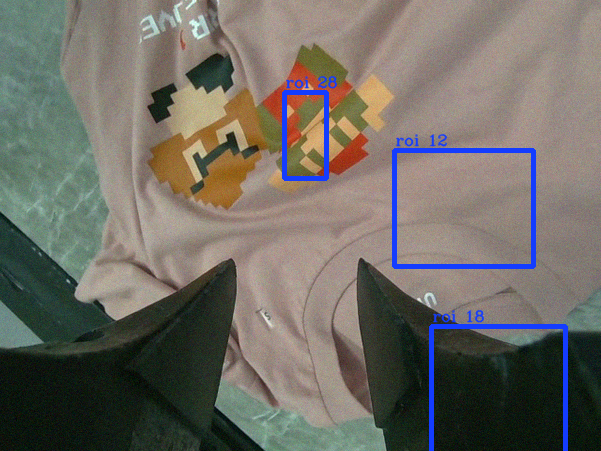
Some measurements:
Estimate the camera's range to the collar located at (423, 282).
Around 25.4cm
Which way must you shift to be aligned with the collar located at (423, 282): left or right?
Right
